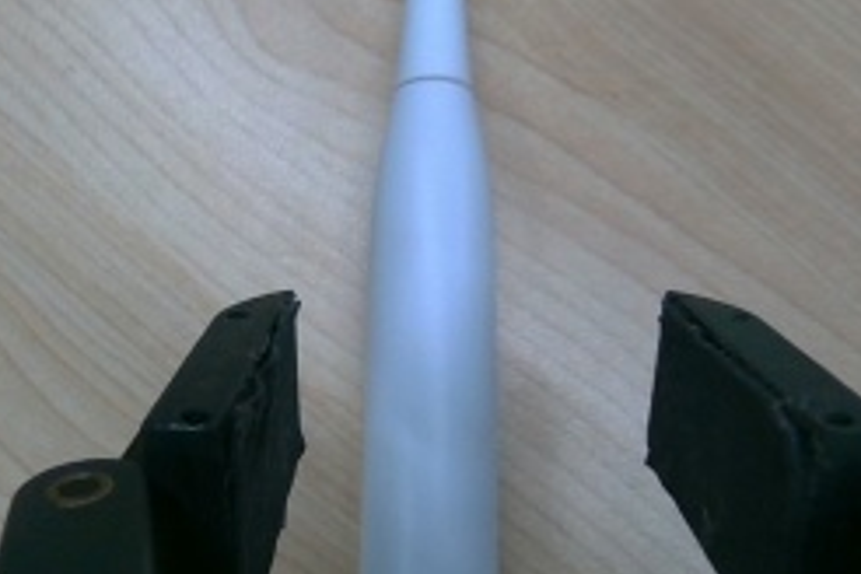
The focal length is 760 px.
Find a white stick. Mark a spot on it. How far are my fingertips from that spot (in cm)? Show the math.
Where the fingertips would meet: at (471, 344), depth ≈ 11.2 cm
White stick: at (432, 551), depth ≈ 12.8 cm
Forward = object depth - fingertip depth = 12.8 - 11.2 = 1.6 cm
Right of the fingertips ≈ -0.5 cm
Down from the fingertips ≈ 3.6 cm
Straight-line distance = sqrt(forward^2 + right^2 + down^2) = sqrt(1.6^2 + (-0.5)^2 + 3.6^2) = 4.0 cm
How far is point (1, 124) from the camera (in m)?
0.165
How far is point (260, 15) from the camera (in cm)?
17.0
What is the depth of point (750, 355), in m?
0.082
